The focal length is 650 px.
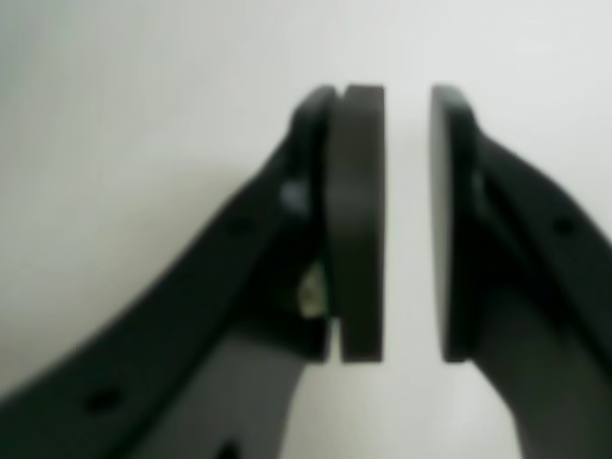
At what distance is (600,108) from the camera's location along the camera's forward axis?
161mm

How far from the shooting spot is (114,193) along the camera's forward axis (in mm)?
181

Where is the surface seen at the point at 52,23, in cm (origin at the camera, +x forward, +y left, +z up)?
(19.6, 7.2, 6.0)

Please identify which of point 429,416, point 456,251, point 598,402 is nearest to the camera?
point 598,402

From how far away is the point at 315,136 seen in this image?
0.320 ft

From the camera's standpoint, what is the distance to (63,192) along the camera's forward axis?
0.602ft

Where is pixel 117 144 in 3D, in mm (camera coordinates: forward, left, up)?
(184, 50, 24)

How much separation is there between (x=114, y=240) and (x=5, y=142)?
1.70 inches

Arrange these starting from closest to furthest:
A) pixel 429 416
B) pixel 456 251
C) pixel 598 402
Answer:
pixel 598 402
pixel 456 251
pixel 429 416

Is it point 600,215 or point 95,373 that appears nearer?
point 95,373

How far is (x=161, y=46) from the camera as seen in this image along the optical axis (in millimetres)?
188

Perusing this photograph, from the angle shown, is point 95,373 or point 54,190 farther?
point 54,190

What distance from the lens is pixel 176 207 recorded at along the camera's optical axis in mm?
177

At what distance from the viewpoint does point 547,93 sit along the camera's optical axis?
0.544ft

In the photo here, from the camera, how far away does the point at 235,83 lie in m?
0.182

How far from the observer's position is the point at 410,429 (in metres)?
0.154

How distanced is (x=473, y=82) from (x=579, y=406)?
0.394 ft

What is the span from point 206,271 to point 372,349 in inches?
1.23

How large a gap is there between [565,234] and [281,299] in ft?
0.123

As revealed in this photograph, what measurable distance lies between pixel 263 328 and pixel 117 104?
0.123 meters

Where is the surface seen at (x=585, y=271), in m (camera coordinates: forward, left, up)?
(0.071, -0.032, -0.005)

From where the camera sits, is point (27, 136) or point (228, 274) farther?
point (27, 136)
